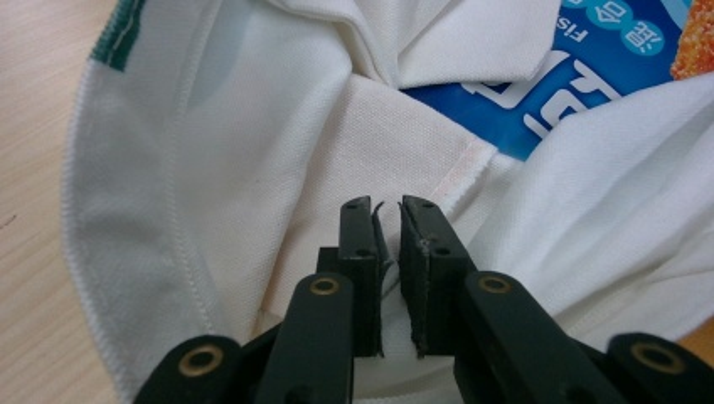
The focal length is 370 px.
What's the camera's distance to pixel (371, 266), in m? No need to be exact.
0.08 m.
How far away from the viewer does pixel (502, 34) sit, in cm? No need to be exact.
14 cm.
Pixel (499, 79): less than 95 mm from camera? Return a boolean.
False
